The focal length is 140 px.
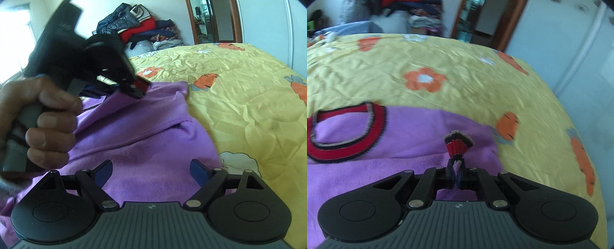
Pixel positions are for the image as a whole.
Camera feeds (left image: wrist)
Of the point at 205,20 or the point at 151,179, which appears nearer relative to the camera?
the point at 151,179

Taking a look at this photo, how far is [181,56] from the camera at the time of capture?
0.51m

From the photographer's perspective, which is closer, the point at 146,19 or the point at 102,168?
the point at 102,168

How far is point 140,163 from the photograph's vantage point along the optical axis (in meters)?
0.17

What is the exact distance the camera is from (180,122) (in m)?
0.20

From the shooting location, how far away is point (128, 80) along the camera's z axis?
0.553ft

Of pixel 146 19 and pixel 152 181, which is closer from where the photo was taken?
pixel 152 181

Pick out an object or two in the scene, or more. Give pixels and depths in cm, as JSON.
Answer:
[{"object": "yellow bedspread", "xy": [240, 99], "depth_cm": 21.9}]

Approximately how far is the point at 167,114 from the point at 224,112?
0.09 meters

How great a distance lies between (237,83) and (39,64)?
33.6cm

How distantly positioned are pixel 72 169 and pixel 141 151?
0.12 m

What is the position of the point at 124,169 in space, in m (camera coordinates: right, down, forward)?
(-0.035, 0.050, 0.169)

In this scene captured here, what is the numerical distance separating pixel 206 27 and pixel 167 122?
4289 millimetres

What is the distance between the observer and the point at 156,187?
0.448 ft

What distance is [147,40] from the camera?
1787mm

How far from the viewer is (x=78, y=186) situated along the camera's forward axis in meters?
0.08

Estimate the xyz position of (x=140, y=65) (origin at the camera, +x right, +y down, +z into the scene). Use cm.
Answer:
(-4.7, -25.2, 53.5)

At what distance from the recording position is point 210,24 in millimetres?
2918
